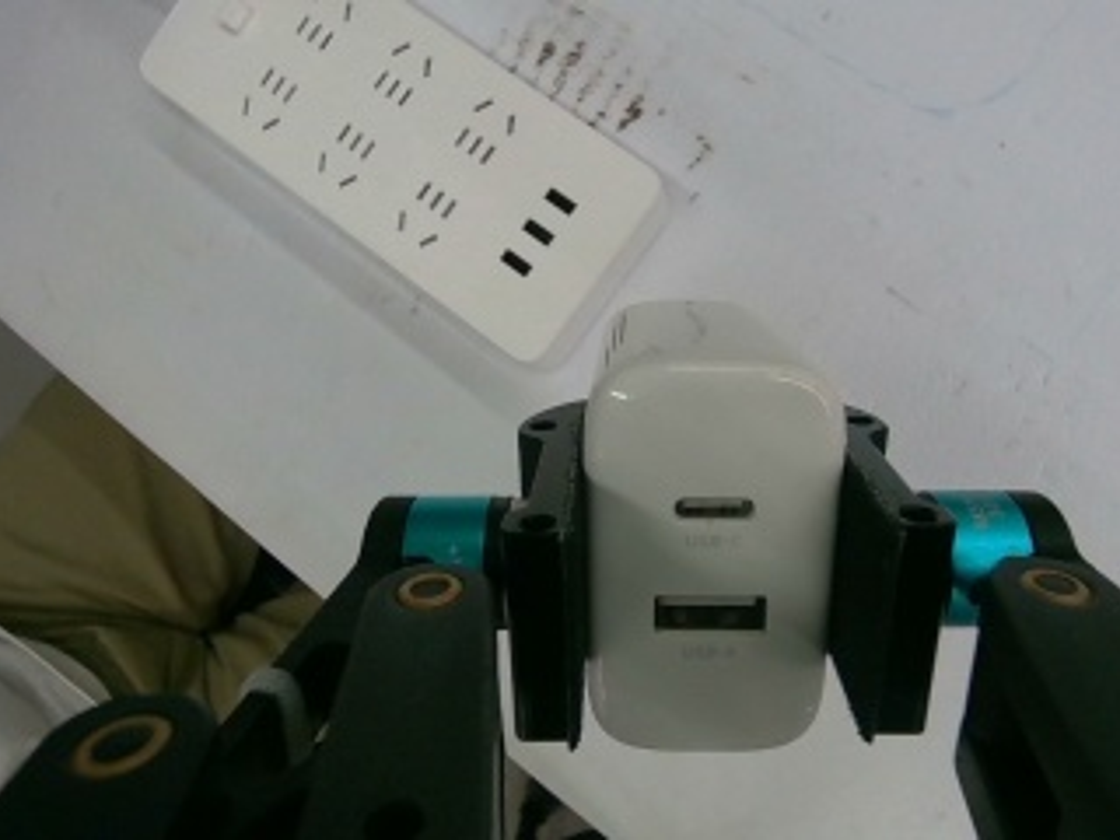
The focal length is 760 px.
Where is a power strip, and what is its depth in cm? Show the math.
Pixel: (495, 201)
Edge pixels: (339, 225), (467, 45)
Apparent size = sqrt((467 - 339)^2 + (225 - 45)^2) = 221 px
Actual size ≈ 8.5 cm
Depth = focal length * actual size / apparent size = 760 * 8.5 / 221 = 29.2 cm
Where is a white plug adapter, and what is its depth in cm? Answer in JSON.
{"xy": [715, 421], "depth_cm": 8.6}
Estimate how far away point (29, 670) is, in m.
0.45
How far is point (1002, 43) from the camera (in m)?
0.29
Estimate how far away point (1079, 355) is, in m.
0.28
